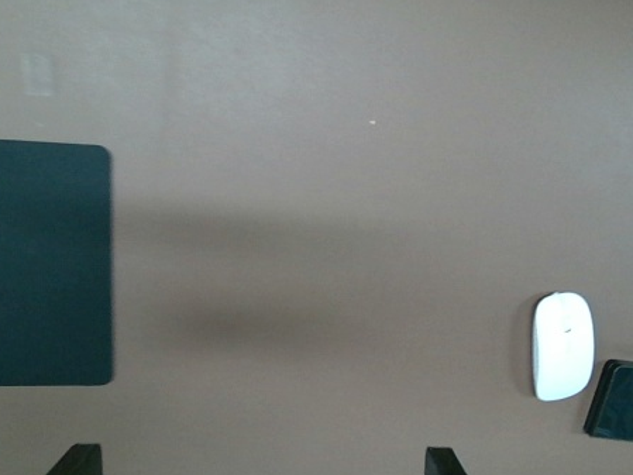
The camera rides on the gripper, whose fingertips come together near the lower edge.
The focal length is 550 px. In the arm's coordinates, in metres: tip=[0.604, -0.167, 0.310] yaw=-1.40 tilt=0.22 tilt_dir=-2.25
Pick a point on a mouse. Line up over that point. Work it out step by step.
Mouse: at (561, 344)
Going straight down, the gripper lands at: (231, 233)
Gap right in the image ≈ 0.307 m
Gap up in the image ≈ -0.120 m
Image right, in the arm's axes = (cos(yaw), sin(yaw)) = (cos(-1.40), sin(-1.40)) = (0.170, -0.985)
Image up, in the arm's axes = (-sin(yaw), cos(yaw)) = (0.985, 0.170)
Move = gap right · image right + gap up · image up = 0.307 · (0.170, -0.985) + (-0.120) · (0.985, 0.170) = (-0.066, -0.323) m
New position = tip + move = (0.604, -0.167) + (-0.066, -0.323) = (0.538, -0.490) m
Length of the move = √((-0.066)² + (-0.323)²) = 0.330 m
Lined up before moving (within 0.02 m)? 0.330 ≥ 0.02, so no
